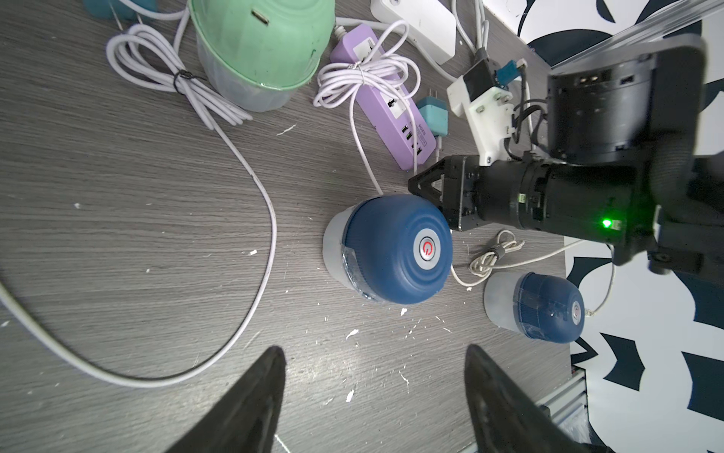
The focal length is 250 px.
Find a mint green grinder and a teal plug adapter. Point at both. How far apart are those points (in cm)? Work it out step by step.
Mint green grinder: at (262, 47), depth ≈ 15.1 cm
Teal plug adapter: at (433, 115), depth ≈ 33.5 cm
Difference across the image ≈ 15.2 cm
Depth difference = 33.5 − 15.1 = 18.4 cm
Straight-line distance = √(difference across the image² + depth difference²) = √(15.2² + 18.4²) = 23.9 cm
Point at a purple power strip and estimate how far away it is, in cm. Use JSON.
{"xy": [384, 98], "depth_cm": 28.6}
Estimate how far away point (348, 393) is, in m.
0.271
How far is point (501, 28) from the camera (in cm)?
52.8
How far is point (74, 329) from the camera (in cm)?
16.5
